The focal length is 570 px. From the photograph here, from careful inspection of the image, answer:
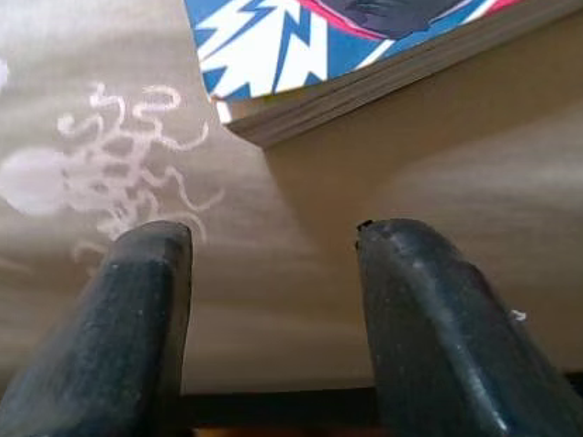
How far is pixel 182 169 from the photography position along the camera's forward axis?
0.150 meters

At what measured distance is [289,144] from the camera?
5.62 inches

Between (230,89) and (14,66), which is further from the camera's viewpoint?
(14,66)

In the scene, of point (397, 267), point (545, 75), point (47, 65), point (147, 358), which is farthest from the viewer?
point (47, 65)

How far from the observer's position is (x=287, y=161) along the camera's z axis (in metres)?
0.143

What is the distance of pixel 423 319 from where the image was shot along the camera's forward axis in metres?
0.070

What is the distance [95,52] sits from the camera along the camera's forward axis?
0.156m

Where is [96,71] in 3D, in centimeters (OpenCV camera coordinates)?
(-5.6, -4.2, 15.6)

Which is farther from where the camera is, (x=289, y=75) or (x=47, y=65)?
(x=47, y=65)

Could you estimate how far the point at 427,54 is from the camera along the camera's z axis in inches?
5.08

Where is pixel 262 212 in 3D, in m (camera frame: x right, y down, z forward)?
(-0.008, -0.002, 0.149)

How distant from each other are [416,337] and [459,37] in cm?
8.0

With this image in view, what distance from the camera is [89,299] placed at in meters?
0.066

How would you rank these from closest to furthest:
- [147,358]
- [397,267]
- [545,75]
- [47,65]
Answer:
[147,358]
[397,267]
[545,75]
[47,65]

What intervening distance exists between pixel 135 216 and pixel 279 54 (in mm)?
63

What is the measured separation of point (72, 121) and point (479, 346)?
13.6 cm

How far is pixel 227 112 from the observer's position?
13.8cm

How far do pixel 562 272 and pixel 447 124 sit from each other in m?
0.047

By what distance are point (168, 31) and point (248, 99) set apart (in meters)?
0.034

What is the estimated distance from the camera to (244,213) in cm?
15.0

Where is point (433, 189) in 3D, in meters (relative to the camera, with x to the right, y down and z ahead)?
(0.034, -0.007, 0.137)

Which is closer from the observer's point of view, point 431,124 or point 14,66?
point 431,124

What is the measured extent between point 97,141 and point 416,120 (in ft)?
0.289
